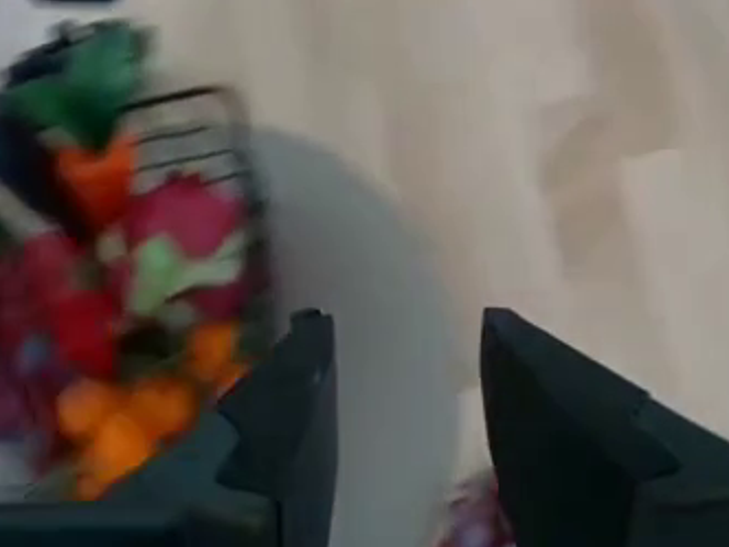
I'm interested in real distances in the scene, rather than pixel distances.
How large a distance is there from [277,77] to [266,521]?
493 mm

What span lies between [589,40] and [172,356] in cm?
34.1

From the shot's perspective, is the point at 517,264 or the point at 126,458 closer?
the point at 126,458

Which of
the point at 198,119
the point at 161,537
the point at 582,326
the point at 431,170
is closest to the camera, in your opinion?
the point at 161,537

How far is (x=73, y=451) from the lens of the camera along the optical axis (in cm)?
41.6

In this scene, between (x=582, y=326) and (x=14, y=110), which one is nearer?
(x=14, y=110)

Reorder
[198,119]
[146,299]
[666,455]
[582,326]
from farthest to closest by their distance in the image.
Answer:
[198,119], [582,326], [146,299], [666,455]

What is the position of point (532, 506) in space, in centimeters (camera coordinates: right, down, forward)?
(2.0, 2.8, 8.7)

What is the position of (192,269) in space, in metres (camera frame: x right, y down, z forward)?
(-0.093, -0.003, 0.380)

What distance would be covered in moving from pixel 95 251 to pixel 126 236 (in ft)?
0.14

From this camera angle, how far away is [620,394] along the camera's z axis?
0.08 m

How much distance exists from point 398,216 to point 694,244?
0.18 m

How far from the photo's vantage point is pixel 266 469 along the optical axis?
0.06m

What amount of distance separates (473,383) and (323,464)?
0.36 m

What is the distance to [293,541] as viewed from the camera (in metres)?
0.06

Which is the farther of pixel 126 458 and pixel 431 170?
pixel 431 170

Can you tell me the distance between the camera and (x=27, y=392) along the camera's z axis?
0.41 metres

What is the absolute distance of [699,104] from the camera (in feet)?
1.46

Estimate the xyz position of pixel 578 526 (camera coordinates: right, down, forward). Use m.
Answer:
(0.022, 0.025, 0.074)

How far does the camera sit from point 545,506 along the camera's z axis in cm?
8.3

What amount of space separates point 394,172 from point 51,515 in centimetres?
45.2

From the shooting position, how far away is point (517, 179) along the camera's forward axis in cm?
45.9

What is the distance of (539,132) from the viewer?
0.46 meters
